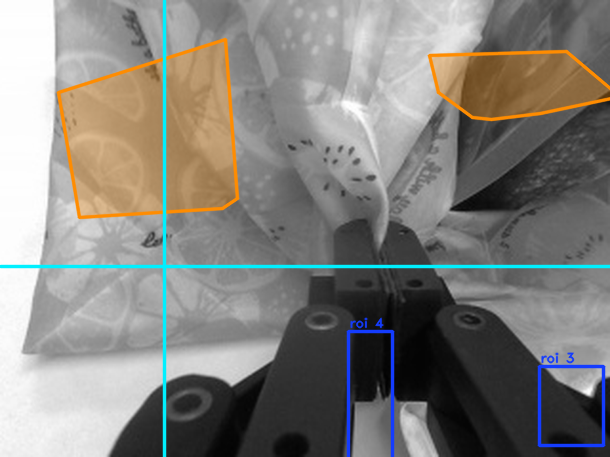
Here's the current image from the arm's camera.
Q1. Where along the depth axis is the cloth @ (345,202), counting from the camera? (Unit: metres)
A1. 0.102

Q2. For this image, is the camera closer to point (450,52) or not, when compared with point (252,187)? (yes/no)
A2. Yes.

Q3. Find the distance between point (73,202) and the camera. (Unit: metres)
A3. 0.144

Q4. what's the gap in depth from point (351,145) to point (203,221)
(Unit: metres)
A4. 0.062

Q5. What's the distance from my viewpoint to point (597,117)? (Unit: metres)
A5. 0.095

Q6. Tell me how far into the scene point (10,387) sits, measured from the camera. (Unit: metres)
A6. 0.134

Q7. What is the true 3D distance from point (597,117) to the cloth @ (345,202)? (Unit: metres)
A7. 0.064

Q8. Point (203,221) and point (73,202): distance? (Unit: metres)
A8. 0.043

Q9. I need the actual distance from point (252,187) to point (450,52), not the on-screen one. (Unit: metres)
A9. 0.067

